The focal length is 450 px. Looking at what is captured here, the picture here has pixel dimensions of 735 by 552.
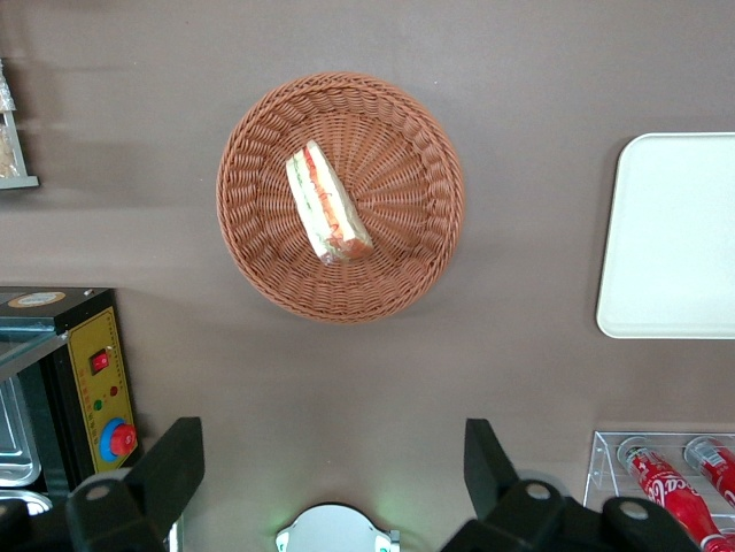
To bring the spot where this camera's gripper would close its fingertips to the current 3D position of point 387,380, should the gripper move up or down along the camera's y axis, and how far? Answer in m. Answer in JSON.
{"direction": "down", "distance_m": 0.090}

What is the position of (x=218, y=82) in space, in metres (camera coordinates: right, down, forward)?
(-0.187, -0.245, 0.544)

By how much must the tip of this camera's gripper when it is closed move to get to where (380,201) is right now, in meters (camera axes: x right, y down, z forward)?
(0.025, -0.154, 0.400)

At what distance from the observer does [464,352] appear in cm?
63.2

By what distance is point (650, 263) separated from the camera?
1.906 ft

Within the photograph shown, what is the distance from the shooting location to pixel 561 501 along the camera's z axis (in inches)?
3.96

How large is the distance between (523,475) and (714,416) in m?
0.29

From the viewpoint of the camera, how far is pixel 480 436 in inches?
5.14

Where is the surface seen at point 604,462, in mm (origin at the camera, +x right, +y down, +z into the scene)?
(354, 273, 670)

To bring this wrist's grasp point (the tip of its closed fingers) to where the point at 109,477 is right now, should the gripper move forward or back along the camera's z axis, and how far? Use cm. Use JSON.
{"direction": "back", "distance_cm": 5.3}

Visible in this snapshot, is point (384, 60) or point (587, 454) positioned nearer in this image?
point (384, 60)

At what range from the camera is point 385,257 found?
23.04 inches

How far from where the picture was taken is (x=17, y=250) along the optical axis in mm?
620

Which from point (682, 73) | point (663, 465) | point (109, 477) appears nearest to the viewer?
point (109, 477)

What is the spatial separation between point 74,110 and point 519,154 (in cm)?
56.5

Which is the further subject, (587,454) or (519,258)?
(587,454)

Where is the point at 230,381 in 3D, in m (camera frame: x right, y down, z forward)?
(-0.210, 0.148, 0.664)

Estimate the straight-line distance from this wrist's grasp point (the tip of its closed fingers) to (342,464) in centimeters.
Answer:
58.3

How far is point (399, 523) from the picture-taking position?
0.72 metres

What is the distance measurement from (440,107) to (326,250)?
233 millimetres

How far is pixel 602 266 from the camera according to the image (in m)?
0.59

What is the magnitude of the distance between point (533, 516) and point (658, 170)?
23.01 inches

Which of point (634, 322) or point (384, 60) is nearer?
point (384, 60)

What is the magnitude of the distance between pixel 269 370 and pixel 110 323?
0.23 m

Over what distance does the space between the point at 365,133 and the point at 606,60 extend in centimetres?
29.3

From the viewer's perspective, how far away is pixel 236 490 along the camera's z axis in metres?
0.72

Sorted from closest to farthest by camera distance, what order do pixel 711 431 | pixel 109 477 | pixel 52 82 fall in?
pixel 109 477 → pixel 52 82 → pixel 711 431
